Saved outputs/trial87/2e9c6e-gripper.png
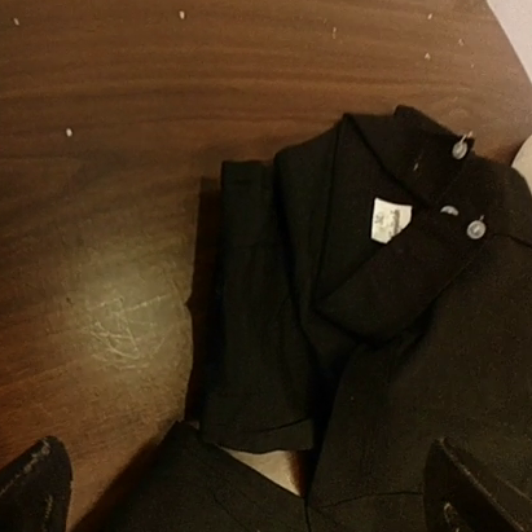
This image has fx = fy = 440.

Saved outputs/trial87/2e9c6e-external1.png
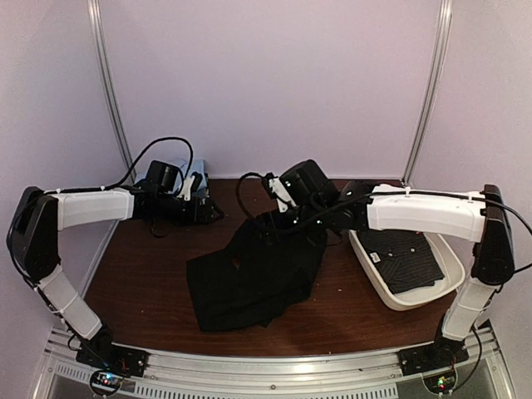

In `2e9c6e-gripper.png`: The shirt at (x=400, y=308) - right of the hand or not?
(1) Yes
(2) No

1

